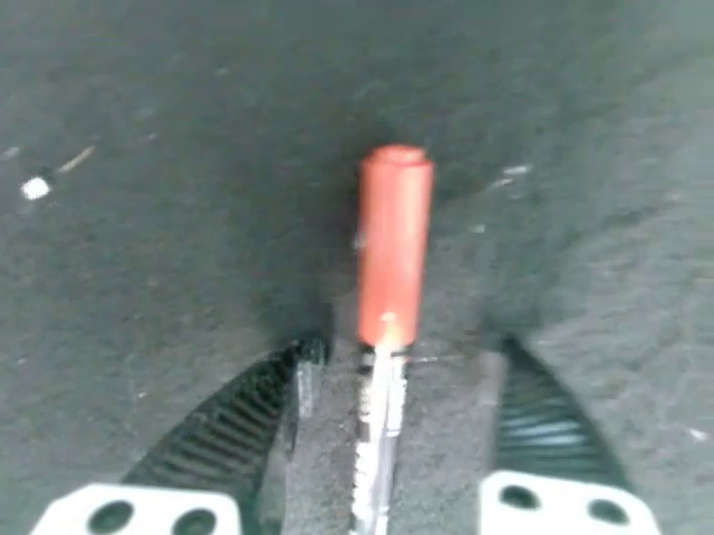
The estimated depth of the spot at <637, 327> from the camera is 12.3 cm.
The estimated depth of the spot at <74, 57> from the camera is 9.5 cm.
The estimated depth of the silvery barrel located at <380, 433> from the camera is 11.5 cm.
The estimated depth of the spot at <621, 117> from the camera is 10.3 cm.
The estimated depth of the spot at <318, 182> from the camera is 10.6 cm.
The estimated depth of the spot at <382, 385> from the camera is 11.0 cm.
